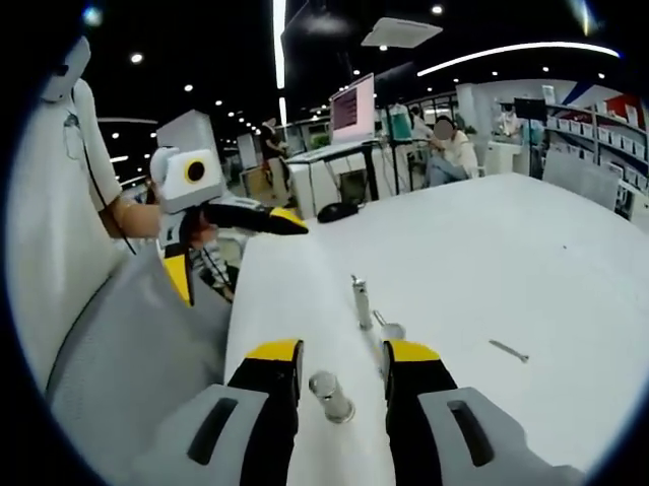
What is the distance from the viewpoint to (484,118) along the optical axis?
3489mm

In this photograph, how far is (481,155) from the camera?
69.23 inches

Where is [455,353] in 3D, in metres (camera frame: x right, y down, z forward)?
(0.127, 0.109, 0.162)

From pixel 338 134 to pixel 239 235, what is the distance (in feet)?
2.28

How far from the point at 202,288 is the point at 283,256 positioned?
182 millimetres

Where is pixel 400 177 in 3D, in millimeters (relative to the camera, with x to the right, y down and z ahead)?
(793, -698, 2089)

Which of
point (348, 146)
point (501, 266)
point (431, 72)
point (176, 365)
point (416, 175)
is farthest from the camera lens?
point (431, 72)

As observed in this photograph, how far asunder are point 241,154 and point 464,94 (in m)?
6.00

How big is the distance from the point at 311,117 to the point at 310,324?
18.004 feet

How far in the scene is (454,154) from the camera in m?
1.72

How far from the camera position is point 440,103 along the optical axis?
4.09 meters

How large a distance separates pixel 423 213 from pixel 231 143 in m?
5.48

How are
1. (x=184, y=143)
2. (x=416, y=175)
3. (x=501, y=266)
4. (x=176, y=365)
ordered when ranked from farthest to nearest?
(x=184, y=143), (x=416, y=175), (x=501, y=266), (x=176, y=365)

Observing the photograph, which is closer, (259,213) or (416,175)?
(259,213)

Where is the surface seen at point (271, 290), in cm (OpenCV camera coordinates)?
(-8.5, 7.6, 33.2)

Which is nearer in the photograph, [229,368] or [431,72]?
[229,368]

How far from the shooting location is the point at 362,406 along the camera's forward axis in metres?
0.14

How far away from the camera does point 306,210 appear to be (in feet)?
7.38

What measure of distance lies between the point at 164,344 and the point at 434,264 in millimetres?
398

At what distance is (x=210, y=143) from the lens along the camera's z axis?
3740 mm

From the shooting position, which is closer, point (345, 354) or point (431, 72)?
point (345, 354)

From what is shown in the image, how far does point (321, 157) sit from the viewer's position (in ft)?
1.91

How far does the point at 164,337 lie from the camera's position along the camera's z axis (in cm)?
19.8
